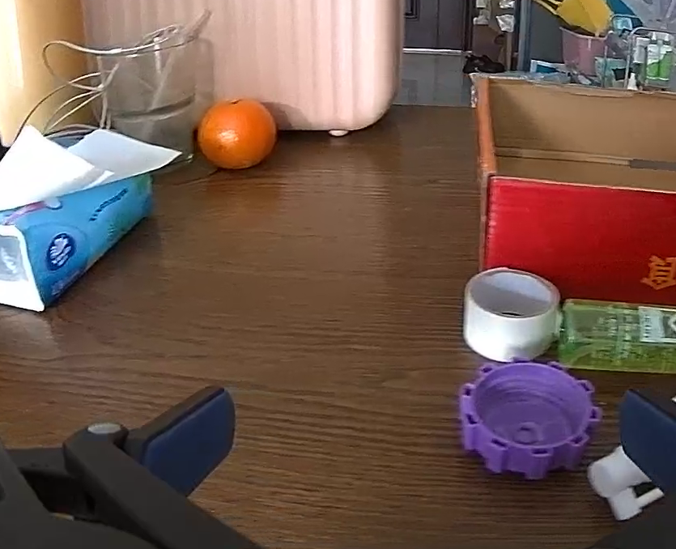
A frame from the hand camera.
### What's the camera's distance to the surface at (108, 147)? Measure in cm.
38.8 cm

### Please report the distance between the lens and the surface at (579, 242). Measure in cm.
28.6 cm

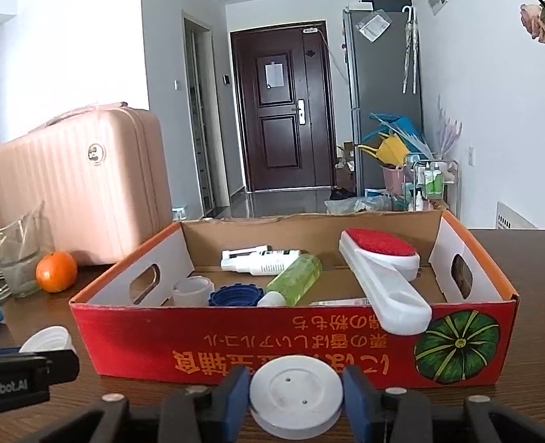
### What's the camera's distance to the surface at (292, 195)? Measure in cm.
463.7 cm

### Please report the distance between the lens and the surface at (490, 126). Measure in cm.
140.7 cm

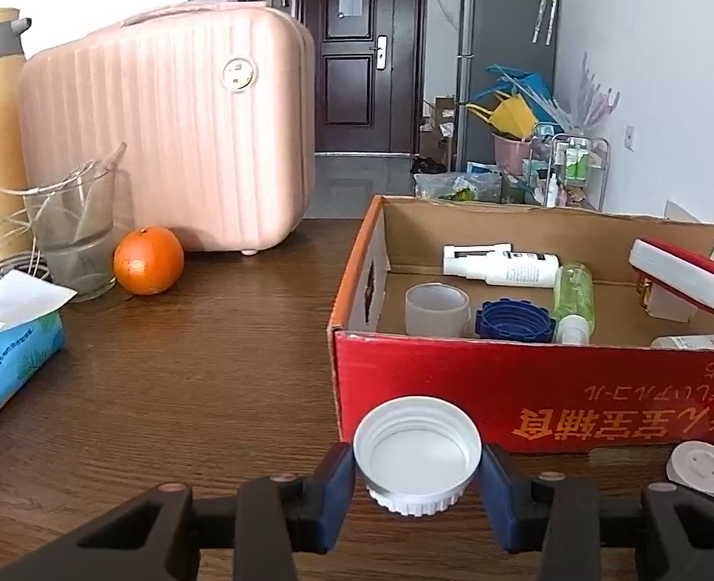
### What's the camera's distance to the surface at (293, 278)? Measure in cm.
44.6 cm

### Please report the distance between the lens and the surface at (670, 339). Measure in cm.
26.1 cm

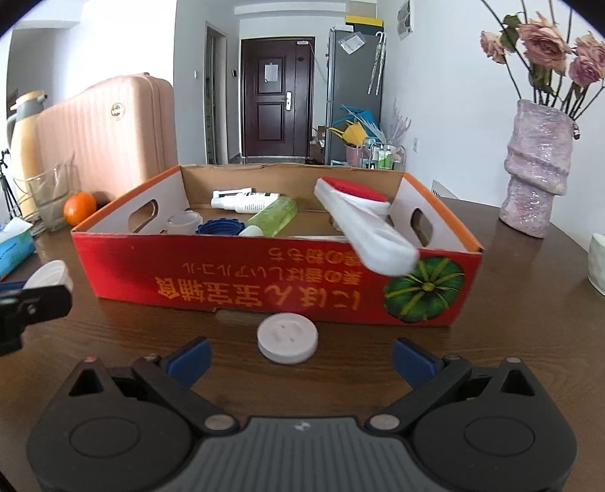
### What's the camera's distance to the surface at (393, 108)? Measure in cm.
202.3 cm

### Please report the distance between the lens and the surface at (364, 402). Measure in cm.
15.3 cm

